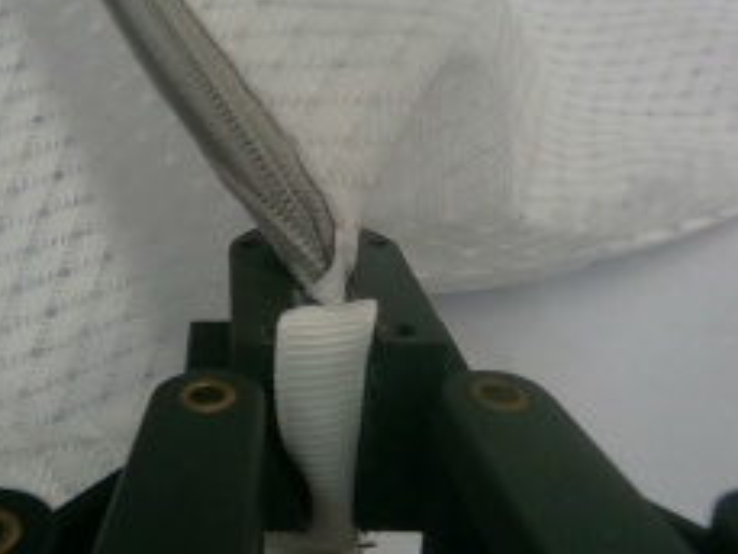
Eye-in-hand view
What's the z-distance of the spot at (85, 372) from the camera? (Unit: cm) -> 11.9 cm
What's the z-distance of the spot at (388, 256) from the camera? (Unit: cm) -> 9.8 cm
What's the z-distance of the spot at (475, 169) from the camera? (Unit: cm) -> 14.8 cm
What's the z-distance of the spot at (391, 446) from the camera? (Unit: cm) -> 7.9 cm
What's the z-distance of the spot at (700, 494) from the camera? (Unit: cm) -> 14.6 cm
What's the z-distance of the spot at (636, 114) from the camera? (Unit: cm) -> 17.9 cm
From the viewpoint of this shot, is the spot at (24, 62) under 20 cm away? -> yes
